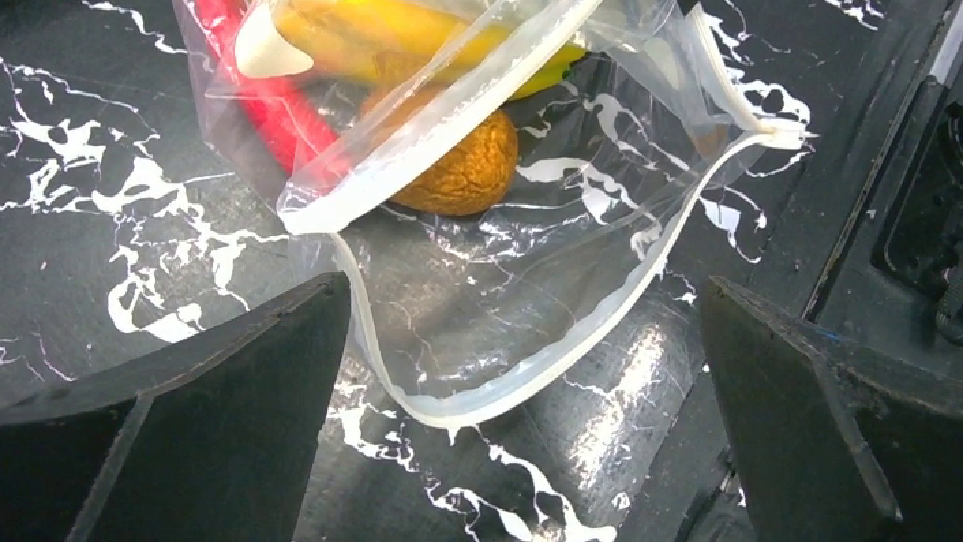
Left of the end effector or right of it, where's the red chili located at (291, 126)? left
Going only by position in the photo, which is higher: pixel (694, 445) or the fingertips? the fingertips
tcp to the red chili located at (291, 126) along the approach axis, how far 100 millimetres
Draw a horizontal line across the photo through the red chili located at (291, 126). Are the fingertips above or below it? below
